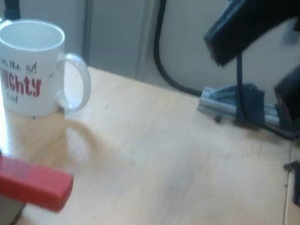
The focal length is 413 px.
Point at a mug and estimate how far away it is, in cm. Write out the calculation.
Pixel: (33, 68)
Edge pixels: (38, 20), (49, 113)
Span in the image = √((49 − 38)² + (113 − 20)²) = 94 px
True span ≈ 11.9 cm
Depth = focal length × true span / span in the image = 413 × 11.9 / 94 = 52.3 cm
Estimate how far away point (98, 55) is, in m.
1.453
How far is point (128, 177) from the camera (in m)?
0.468
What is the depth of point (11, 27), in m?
0.524
